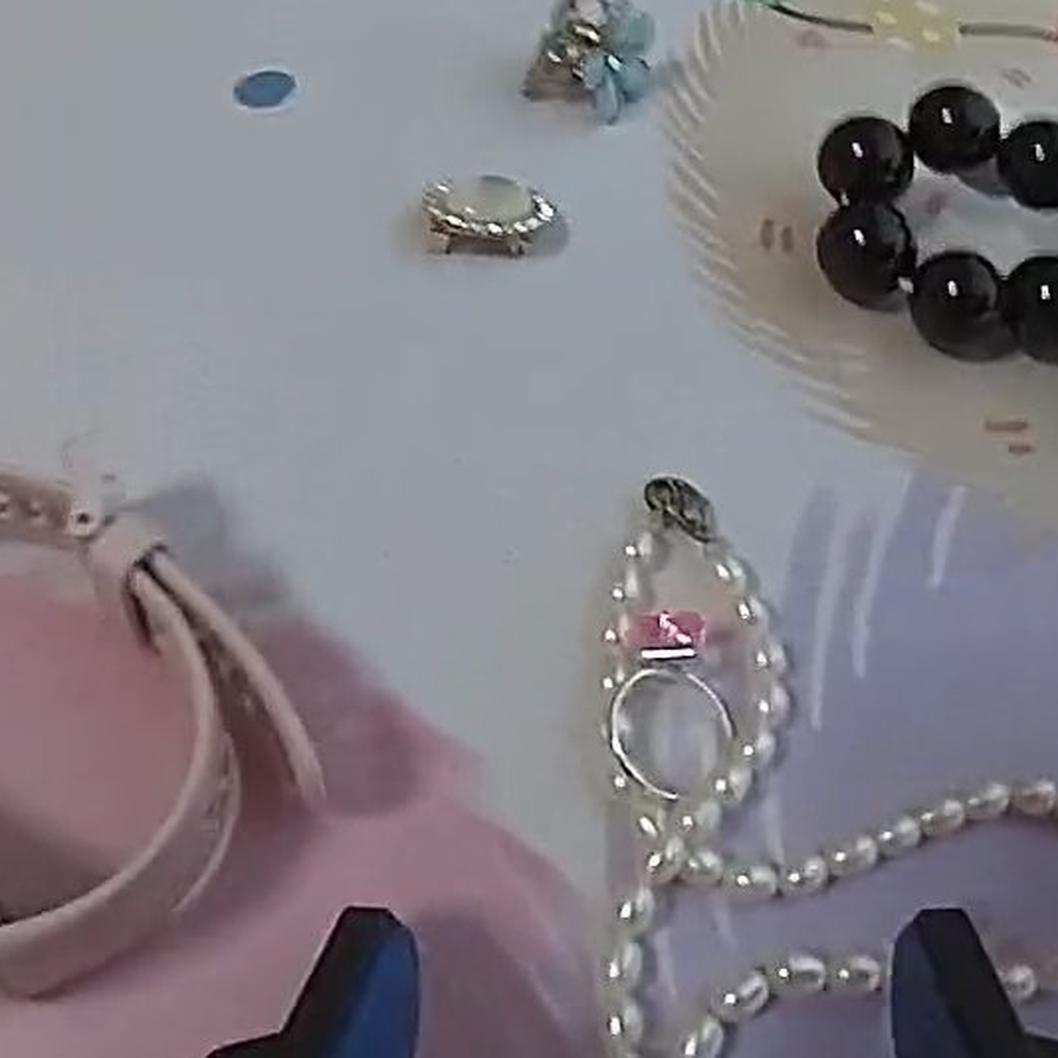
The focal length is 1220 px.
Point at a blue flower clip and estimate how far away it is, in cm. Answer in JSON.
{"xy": [595, 44], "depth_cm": 19.1}
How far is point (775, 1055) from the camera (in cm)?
13.2
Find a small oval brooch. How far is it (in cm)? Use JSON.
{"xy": [486, 216], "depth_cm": 17.9}
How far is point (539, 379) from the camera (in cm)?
17.1
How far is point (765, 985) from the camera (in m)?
0.136
